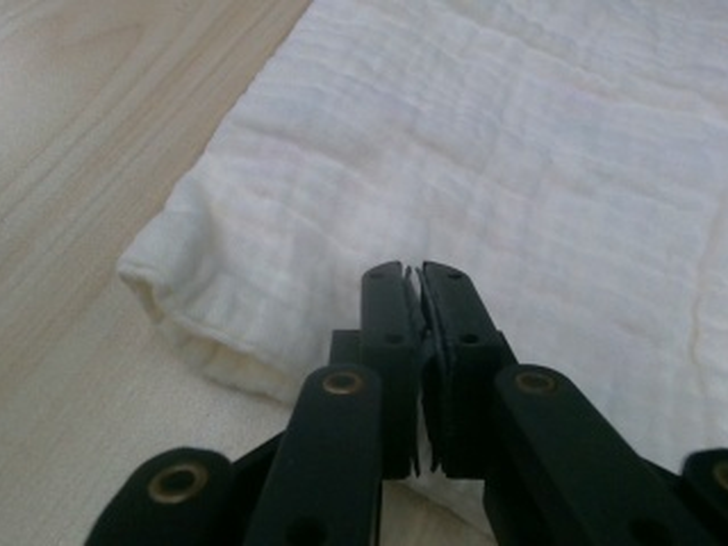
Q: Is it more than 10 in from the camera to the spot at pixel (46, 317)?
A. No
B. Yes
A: A
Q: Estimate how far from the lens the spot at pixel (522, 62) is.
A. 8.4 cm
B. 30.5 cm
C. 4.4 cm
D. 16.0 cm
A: D
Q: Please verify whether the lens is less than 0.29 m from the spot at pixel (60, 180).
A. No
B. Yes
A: B
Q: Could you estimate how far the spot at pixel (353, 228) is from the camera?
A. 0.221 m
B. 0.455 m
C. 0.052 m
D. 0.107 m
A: D
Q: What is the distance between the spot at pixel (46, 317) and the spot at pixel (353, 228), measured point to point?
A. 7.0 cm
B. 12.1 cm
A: A
